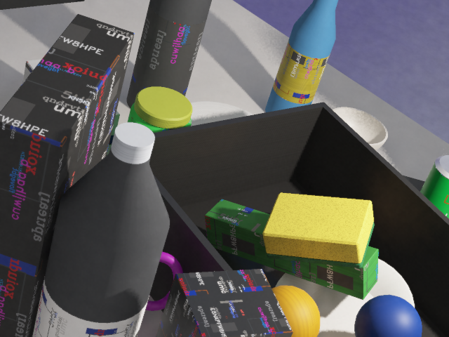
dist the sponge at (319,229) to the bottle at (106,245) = 12.5 inches
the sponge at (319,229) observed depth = 38.7 inches
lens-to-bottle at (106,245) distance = 28.5 inches
